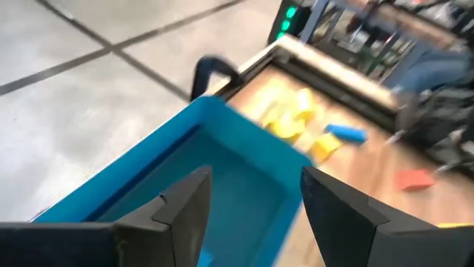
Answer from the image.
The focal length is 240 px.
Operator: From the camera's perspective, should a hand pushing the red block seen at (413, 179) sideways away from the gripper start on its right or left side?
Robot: left
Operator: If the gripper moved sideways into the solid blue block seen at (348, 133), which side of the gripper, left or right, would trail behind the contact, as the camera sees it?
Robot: left
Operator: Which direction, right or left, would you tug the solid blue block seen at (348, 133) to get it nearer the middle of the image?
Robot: left
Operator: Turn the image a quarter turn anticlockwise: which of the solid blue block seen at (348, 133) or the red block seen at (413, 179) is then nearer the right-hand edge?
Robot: the red block
